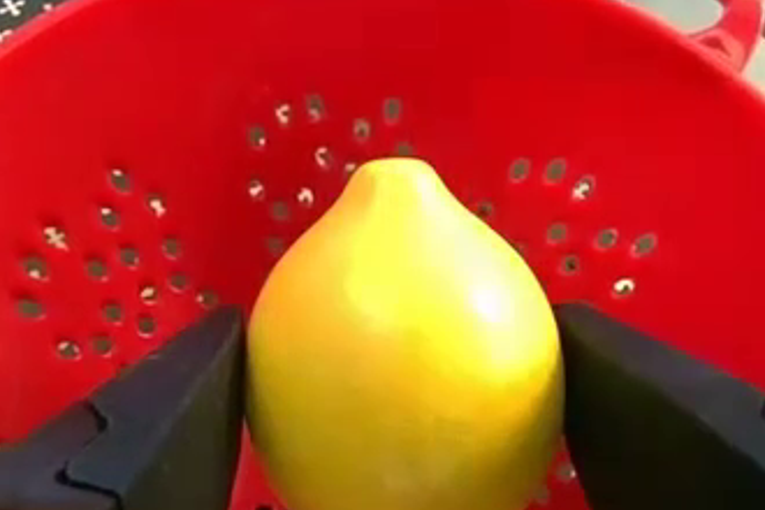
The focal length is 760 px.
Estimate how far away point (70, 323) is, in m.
0.138
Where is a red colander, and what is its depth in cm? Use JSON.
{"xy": [1, 249], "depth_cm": 12.4}
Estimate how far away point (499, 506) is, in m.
0.096
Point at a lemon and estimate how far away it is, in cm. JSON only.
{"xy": [399, 376], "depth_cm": 9.2}
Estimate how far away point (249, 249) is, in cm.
16.0
